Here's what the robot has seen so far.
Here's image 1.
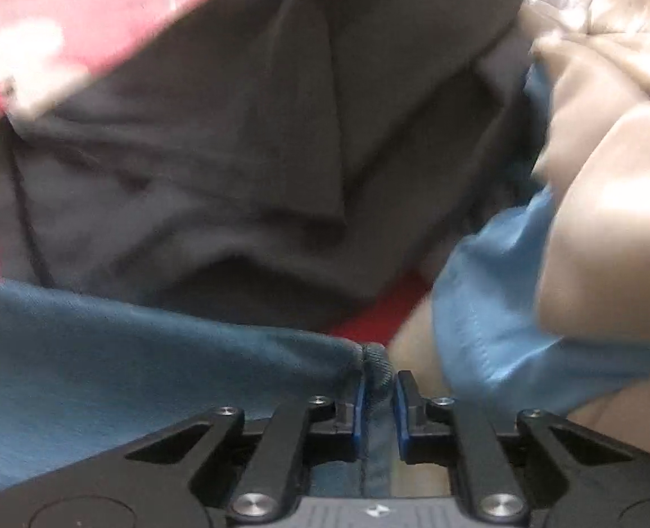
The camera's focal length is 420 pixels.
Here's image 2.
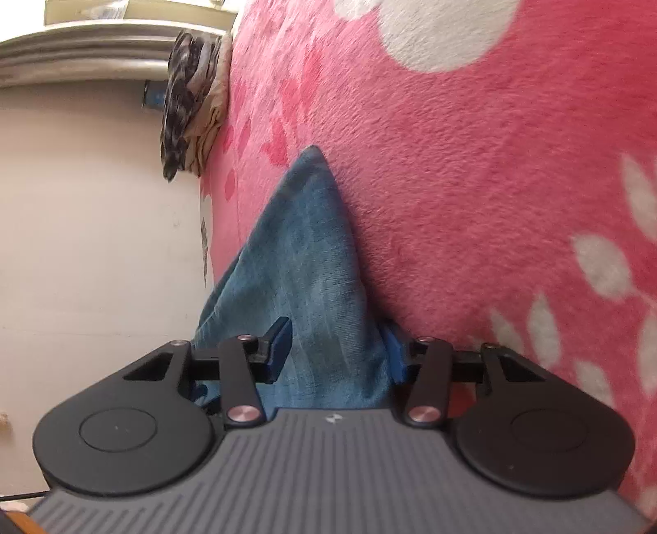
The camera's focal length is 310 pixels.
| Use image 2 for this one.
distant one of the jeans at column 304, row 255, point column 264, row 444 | The jeans at column 304, row 255. |
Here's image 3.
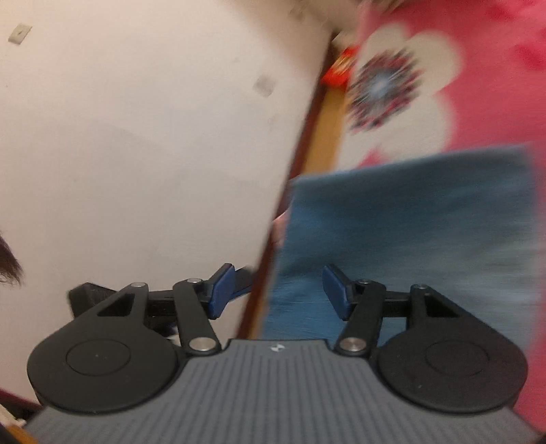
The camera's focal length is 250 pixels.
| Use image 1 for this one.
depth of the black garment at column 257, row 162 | 18 centimetres. |
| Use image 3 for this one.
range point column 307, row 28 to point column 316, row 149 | 74 centimetres. |
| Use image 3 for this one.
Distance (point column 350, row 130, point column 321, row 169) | 77 centimetres. |
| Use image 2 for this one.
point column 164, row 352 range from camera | 8 centimetres. |
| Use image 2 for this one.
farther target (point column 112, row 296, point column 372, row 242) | Point column 112, row 296. |
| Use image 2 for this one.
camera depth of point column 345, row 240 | 14 centimetres. |
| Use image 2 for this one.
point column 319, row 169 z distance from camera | 16 centimetres. |
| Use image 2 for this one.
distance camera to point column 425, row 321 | 11 centimetres. |
